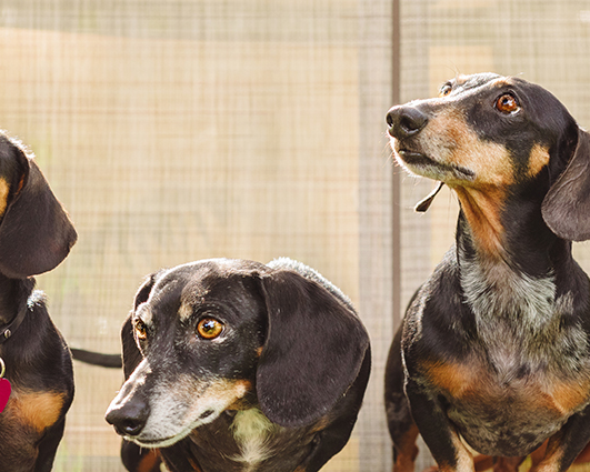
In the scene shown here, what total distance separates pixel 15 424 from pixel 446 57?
57.2 inches

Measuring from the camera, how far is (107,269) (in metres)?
2.44

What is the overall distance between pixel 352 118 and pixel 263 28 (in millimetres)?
327

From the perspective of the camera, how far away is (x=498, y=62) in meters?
2.47

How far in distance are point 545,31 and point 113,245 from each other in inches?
48.0

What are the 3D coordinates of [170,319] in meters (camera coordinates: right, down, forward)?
(-0.19, 0.13, 1.52)

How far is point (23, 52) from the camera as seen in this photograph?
2.54m

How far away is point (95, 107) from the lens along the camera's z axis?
2504 millimetres

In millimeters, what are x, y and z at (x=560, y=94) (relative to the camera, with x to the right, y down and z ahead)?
(675, -359, 2435)

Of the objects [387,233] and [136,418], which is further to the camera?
[387,233]

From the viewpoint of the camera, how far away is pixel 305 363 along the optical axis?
151 cm

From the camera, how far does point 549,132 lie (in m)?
1.57

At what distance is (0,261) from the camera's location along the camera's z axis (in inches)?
61.3

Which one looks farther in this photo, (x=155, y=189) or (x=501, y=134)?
(x=155, y=189)

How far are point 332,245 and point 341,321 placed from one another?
0.87 meters

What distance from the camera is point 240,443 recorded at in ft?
5.37

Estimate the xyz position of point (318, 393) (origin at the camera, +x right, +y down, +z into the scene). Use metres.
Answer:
(0.04, 0.25, 1.51)

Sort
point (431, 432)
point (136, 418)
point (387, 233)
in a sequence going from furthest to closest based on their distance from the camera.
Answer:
point (387, 233)
point (431, 432)
point (136, 418)

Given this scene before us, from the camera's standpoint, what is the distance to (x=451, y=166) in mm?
1521

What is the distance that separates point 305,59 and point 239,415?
45.8 inches

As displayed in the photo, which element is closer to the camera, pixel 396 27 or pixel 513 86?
pixel 513 86

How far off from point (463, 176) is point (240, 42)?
114cm

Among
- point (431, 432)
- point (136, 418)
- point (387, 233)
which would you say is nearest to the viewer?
point (136, 418)
